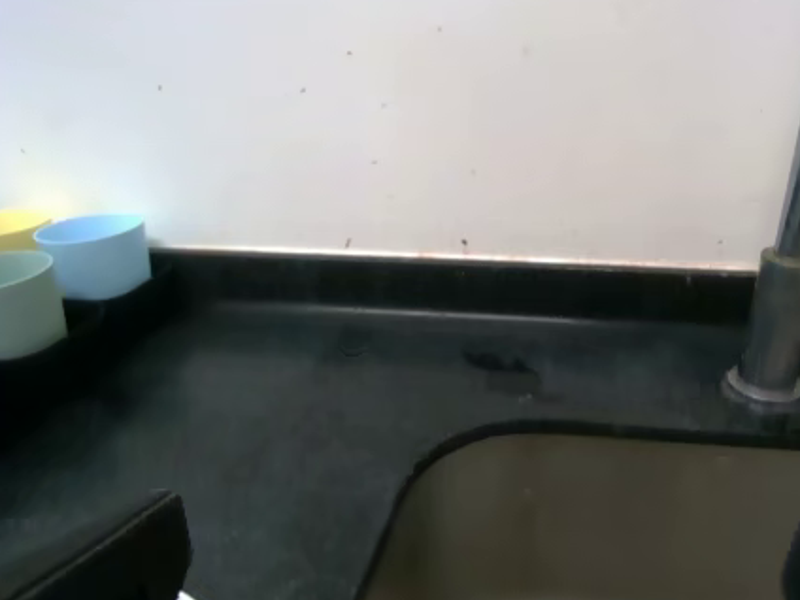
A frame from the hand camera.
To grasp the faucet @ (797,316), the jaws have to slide right.
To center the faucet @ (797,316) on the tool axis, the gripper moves 7.3 inches to the right and 3.9 inches down.
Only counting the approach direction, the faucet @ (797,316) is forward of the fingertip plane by 10.5 inches.
